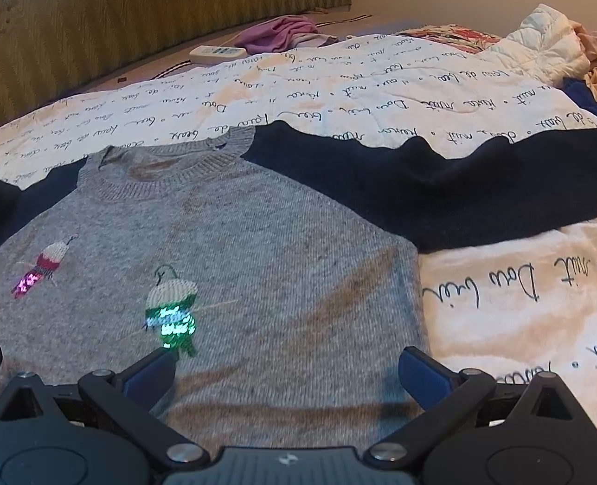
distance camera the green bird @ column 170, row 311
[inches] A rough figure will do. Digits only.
7
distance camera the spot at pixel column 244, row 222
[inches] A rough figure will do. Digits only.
9
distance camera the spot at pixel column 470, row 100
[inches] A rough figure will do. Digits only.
15
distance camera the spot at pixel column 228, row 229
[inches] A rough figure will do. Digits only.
9
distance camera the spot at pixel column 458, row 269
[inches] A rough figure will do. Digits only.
8
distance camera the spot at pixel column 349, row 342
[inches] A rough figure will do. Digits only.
6
